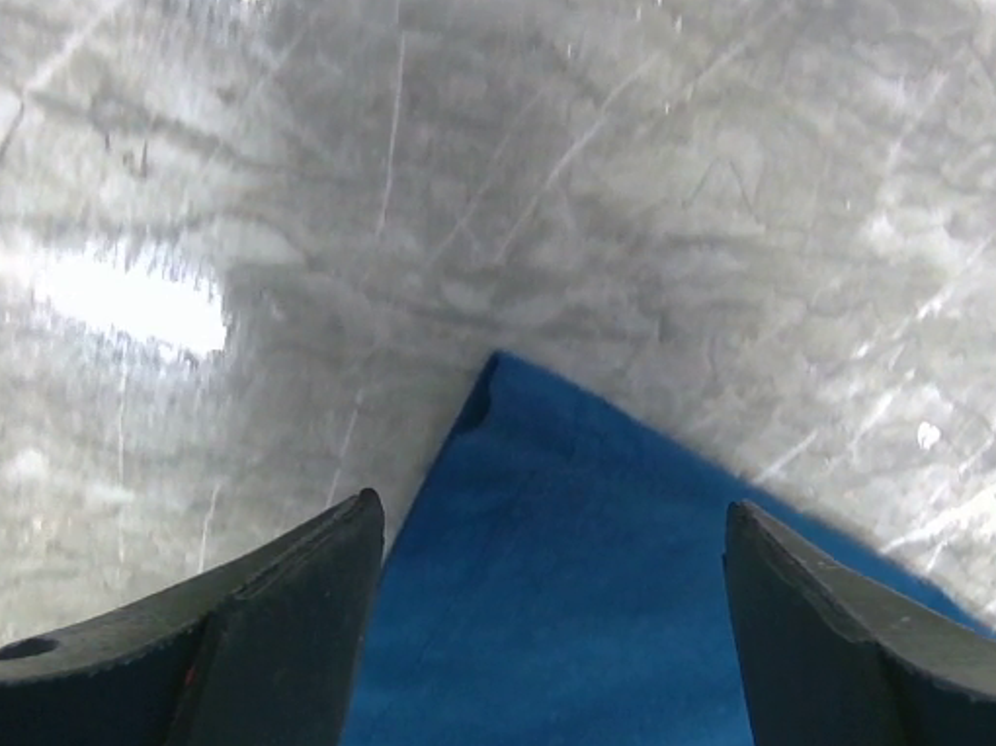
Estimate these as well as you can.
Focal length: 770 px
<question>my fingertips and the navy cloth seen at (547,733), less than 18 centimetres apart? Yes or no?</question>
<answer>Yes.</answer>
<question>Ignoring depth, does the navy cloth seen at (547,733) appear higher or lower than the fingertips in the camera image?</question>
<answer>Lower.</answer>
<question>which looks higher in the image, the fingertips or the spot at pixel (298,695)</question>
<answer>The fingertips.</answer>
